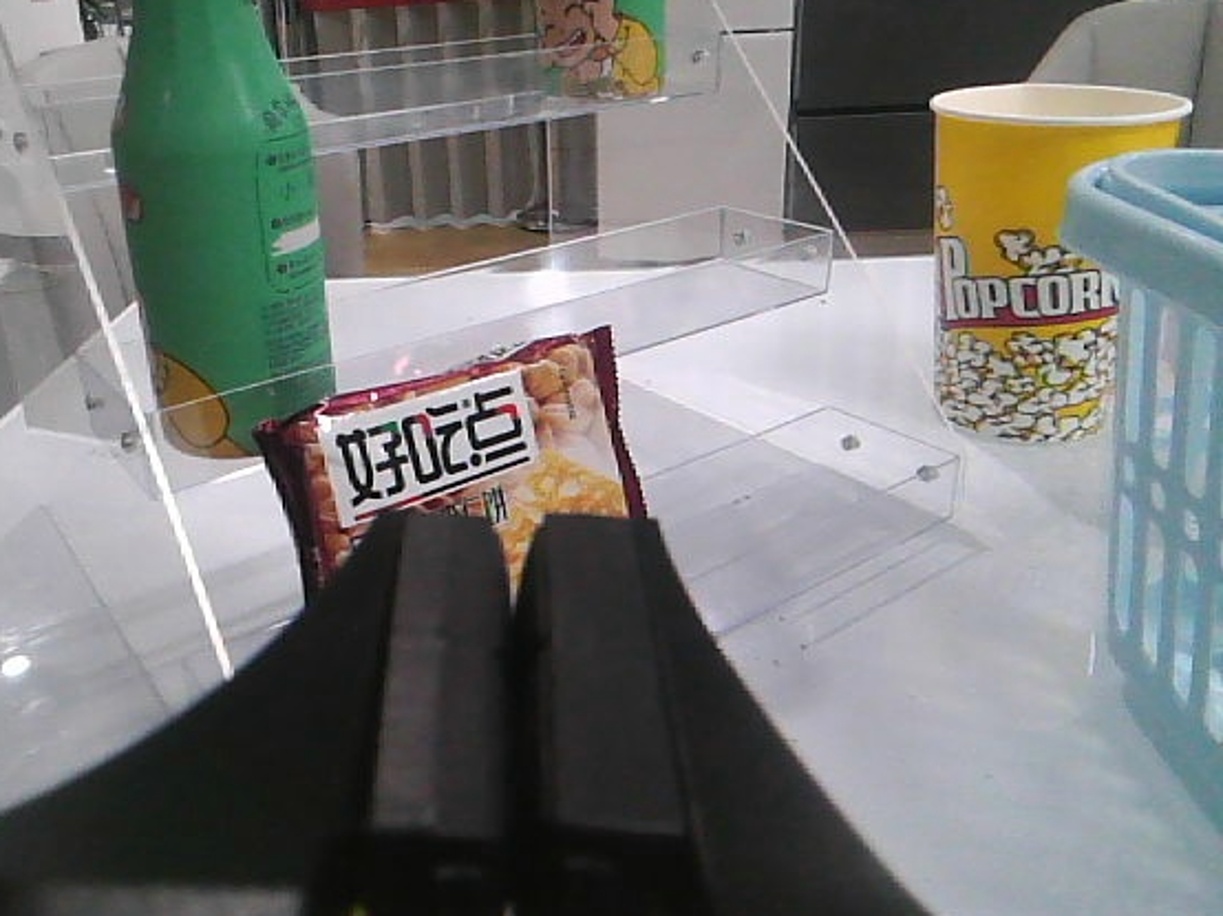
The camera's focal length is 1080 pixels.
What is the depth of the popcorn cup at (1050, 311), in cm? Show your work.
Actual span ≈ 19.5 cm
Edge pixels: (1044, 442), (1061, 85)
Span in the image = √((1061 - 1044)² + (442 - 85)²) = 357 px
Distance from the camera = focal length · actual span / span in the image = 1080 · 19.5 / 357 = 59.0 cm
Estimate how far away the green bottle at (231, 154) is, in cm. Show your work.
Actual span ≈ 6.6 cm
Edge pixels: (113, 167), (312, 146)
Span in the image = √((312 - 113)² + (167 - 146)²) = 200 px
Distance from the camera = focal length · actual span / span in the image = 1080 · 6.6 / 200 = 35.6 cm
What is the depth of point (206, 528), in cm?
54.3
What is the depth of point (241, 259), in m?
0.362
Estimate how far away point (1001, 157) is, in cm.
53.4
